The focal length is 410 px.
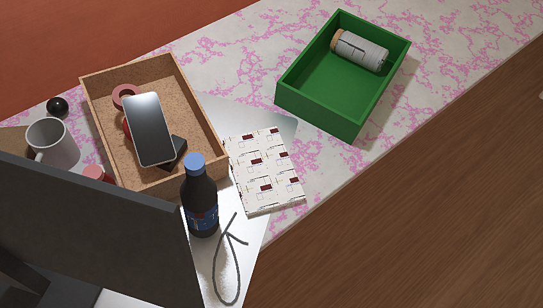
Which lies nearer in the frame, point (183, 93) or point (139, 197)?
point (139, 197)

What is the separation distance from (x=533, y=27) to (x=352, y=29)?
1.824ft

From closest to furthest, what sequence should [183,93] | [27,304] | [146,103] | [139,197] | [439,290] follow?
[139,197]
[27,304]
[146,103]
[183,93]
[439,290]

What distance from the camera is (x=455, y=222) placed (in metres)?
1.53

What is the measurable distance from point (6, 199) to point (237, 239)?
464 mm

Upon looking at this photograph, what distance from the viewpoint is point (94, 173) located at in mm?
647

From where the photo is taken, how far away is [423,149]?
1690mm

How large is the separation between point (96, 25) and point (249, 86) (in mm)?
466

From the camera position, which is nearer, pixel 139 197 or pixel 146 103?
pixel 139 197

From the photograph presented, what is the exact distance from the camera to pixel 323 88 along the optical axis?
0.98 metres

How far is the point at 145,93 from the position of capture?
0.81 m

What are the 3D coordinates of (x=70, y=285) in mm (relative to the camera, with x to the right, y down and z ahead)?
(-339, 221, 692)

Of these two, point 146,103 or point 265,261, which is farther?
point 265,261

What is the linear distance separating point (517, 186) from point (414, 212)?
464 millimetres

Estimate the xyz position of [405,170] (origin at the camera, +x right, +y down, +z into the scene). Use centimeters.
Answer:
(52.9, 6.5, 163.0)

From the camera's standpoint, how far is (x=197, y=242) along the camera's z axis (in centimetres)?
75.9

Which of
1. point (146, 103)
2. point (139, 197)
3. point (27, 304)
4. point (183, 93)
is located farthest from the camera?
point (183, 93)

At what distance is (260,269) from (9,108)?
2.881 feet

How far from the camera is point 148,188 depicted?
0.73 metres

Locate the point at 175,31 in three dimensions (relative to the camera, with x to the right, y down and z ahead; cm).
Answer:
(-30.1, -38.4, 129.2)

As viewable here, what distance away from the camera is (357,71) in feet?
3.34

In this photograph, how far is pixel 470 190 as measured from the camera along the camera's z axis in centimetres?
160.5

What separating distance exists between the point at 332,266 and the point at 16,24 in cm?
114.0
